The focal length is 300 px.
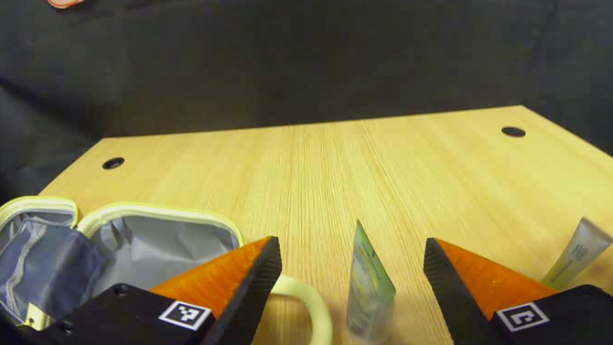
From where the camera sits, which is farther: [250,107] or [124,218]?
[250,107]

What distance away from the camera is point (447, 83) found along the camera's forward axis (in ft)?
1.879

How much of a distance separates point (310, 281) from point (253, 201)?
0.175 m

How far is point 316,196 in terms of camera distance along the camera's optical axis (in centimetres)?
42.5

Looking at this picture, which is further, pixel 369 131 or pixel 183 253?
pixel 369 131

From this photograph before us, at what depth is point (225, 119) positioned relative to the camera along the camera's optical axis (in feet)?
2.093

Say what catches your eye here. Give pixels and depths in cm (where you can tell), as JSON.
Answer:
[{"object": "small pale-yellow suitcase", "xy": [155, 236], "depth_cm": 33.0}, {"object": "green-and-white tube", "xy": [371, 291]}]

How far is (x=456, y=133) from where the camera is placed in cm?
52.7

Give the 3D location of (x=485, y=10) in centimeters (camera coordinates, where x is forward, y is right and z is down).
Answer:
(42.6, 36.1, -36.6)

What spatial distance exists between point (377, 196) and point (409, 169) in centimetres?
8.8

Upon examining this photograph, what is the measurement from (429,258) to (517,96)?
0.695 m

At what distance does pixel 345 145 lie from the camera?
0.544 meters

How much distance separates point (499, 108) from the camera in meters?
0.613

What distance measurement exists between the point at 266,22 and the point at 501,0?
494 mm

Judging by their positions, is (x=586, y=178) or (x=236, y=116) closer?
(x=586, y=178)

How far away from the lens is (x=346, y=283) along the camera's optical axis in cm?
28.8

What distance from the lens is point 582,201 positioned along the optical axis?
28.5 cm

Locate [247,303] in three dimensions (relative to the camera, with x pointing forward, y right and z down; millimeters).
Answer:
(102, -24, 58)
